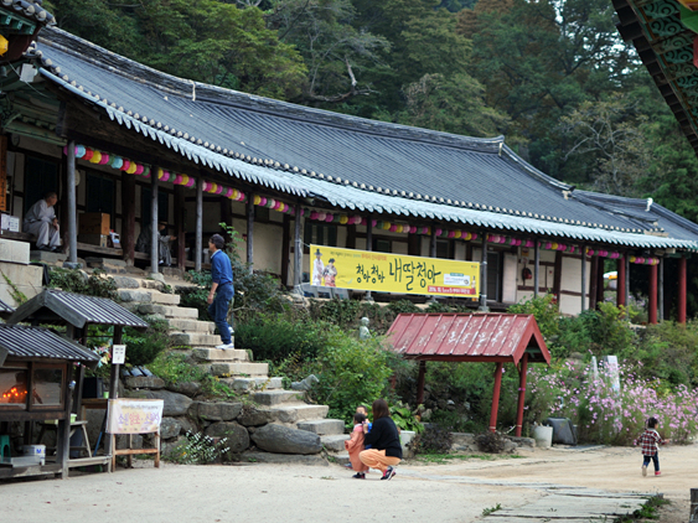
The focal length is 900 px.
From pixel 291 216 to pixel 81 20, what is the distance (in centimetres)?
1277

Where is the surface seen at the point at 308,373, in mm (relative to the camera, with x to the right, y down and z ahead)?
(-668, 1834, 14688)

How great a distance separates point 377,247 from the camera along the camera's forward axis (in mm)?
25095

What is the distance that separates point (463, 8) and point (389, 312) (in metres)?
40.9

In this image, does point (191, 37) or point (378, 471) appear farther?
point (191, 37)

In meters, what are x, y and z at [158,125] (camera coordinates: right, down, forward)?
(-3.51, -2.49, 16.53)

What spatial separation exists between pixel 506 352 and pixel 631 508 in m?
6.34

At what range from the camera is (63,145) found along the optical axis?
16.1 m

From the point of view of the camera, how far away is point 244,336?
15.3 metres

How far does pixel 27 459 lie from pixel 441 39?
38.2 m

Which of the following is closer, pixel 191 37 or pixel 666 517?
pixel 666 517

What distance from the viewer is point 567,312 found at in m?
29.3

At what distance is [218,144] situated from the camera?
65.4 ft

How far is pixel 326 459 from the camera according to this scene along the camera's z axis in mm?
12300

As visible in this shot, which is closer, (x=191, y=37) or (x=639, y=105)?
(x=191, y=37)

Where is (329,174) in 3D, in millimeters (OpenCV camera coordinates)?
(-508, -2241, 23074)

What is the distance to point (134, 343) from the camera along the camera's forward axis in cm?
1236

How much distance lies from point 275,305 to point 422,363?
3.09 meters

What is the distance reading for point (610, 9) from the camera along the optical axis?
168 feet

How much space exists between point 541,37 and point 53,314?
151ft

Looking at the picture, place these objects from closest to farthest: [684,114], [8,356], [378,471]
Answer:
[684,114] → [8,356] → [378,471]

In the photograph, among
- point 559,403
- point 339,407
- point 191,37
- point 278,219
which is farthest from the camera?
point 191,37

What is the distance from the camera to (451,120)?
137 feet
